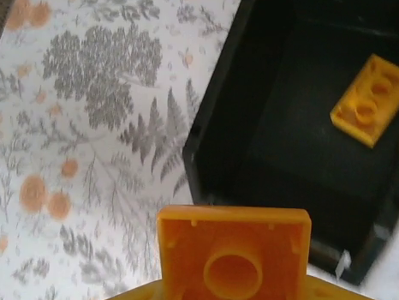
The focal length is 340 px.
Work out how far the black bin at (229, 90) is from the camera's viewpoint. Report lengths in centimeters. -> The camera is 21cm from the black bin at (229, 90).
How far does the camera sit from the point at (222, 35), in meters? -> 0.29m from the camera.
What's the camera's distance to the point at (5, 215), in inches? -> The camera is 15in from the point at (5, 215).
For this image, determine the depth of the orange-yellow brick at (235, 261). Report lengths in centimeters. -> Around 7cm.
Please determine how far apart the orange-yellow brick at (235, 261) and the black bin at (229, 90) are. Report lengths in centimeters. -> Somewhere around 15cm.
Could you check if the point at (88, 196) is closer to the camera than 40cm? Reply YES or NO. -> YES
